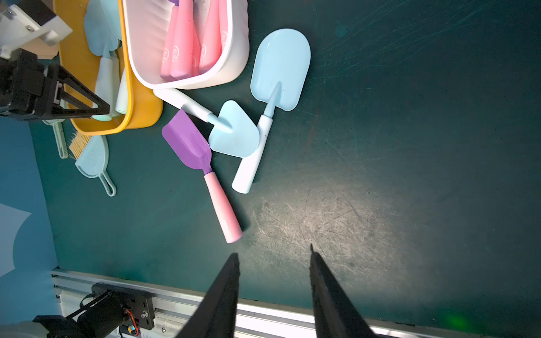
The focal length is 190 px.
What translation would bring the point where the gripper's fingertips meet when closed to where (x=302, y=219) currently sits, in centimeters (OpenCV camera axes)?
(4.3, 2.4, 16.2)

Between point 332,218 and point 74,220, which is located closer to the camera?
point 332,218

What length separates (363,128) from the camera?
221mm

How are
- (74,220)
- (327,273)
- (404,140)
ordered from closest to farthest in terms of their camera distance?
(327,273) → (404,140) → (74,220)

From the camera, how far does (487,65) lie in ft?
0.585

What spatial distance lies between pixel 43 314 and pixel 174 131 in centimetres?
67.1

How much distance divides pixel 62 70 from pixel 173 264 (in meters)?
0.327

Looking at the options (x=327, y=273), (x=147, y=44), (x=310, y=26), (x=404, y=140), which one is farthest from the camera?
(x=147, y=44)

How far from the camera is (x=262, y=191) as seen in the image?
276mm

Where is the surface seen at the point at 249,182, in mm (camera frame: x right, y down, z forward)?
(-27, 27, 258)

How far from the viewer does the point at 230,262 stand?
8.7 centimetres

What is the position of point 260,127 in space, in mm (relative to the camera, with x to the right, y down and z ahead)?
(-12, -41, 252)

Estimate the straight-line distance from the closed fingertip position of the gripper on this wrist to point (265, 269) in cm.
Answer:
21.5

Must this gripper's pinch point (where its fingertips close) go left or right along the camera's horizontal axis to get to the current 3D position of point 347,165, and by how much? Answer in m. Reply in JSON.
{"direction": "right", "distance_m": 0.093}

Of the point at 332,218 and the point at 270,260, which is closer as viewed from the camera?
the point at 332,218

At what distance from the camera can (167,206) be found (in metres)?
0.348

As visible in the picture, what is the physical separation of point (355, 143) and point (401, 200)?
0.256 feet

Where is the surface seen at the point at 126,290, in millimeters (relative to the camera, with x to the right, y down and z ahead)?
(-303, 255, 400)

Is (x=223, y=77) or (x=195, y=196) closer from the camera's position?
(x=223, y=77)

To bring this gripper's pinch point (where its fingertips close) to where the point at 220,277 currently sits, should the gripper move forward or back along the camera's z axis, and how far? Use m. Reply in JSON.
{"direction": "back", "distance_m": 0.018}

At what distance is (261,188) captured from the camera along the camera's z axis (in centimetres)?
27.6

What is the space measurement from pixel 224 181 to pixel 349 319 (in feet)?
0.846

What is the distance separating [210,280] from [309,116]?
30.1cm

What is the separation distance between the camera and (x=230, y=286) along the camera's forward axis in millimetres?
74

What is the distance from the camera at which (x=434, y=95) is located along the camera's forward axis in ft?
0.639

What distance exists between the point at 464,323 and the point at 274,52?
1.163 feet

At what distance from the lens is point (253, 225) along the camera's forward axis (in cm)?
28.6
